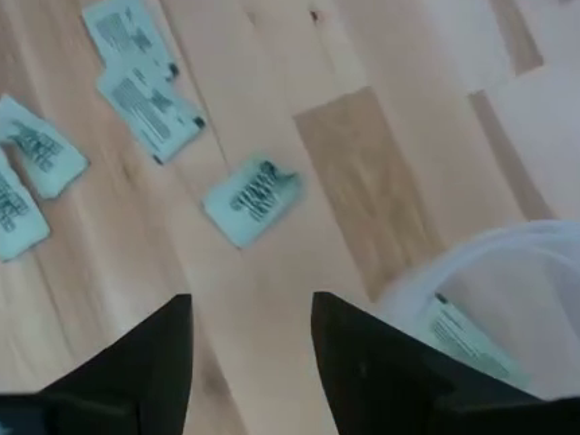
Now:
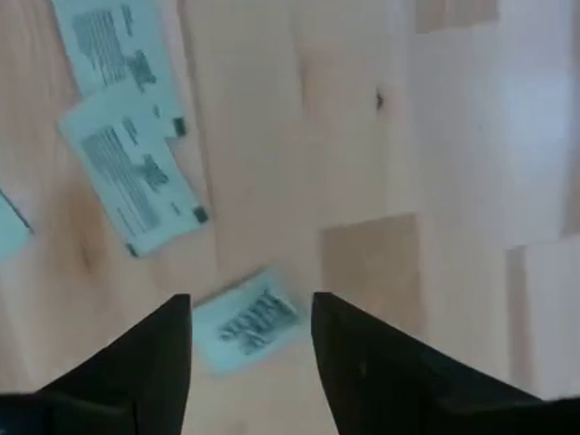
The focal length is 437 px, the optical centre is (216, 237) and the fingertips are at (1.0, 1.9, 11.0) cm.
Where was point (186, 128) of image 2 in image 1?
[178, 69]
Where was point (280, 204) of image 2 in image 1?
[257, 102]
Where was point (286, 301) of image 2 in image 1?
[279, 171]
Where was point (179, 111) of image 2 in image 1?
[171, 58]
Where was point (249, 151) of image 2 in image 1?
[225, 72]
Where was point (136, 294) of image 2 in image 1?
[166, 191]
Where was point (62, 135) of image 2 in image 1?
[99, 93]
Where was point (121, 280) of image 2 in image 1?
[154, 183]
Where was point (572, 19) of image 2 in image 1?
out of view
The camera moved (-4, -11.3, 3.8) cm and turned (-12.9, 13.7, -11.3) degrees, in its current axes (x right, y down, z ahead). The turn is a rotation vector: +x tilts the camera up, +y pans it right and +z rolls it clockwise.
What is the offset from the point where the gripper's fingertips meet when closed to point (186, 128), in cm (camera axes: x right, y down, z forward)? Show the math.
In image 1: (178, 69)
Lens distortion: small
Without the rotation = (178, 69) rotated by (12.9, -13.7, 11.3) degrees = (108, -85)
Parallax in y = -85 - 128 = -213 px
Pixels from centre = -85 - 237 = -322 px
Depth = (focal length * move down - pixels from centre * move ahead) / parallax = (437 * (-11.3) - (-322) * 3.8) / (-213) = (-4938.1 - (-1223.6)) / (-213) = -3714.5 / (-213) = 17.4 cm
Right of the camera = (x - centre x) * depth / focal length = (186 - 216) * 17.4 / 437 = -1.2 cm
Down from the camera = (y - centre y) * depth / focal length = (128 - 237) * 17.4 / 437 = -4.3 cm
From the fingertips = (right, down, depth) - fingertips = (-1.2, -4.3, 17.4) - (1.0, 1.9, 11.0) = (-2.2, -6.2, 6.4) cm
If I closed now, would that point be between the fingertips? no
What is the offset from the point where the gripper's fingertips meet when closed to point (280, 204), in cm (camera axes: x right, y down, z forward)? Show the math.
In image 1: (257, 102)
Lens distortion: small
Without the rotation = (257, 102) rotated by (12.9, -13.7, 11.3) degrees = (190, -14)
Parallax in y = -14 - 204 = -218 px
Pixels from centre = -14 - 237 = -251 px
Depth = (focal length * move down - pixels from centre * move ahead) / parallax = (437 * (-11.3) - (-251) * 3.8) / (-218) = (-4938.1 - (-953.8)) / (-218) = -3984.3 / (-218) = 18.3 cm
Right of the camera = (x - centre x) * depth / focal length = (280 - 216) * 18.3 / 437 = 2.7 cm
Down from the camera = (y - centre y) * depth / focal length = (204 - 237) * 18.3 / 437 = -1.4 cm
From the fingertips = (right, down, depth) - fingertips = (2.7, -1.4, 18.3) - (1.0, 1.9, 11.0) = (1.7, -3.3, 7.3) cm
If I closed now, would that point be between the fingertips? no
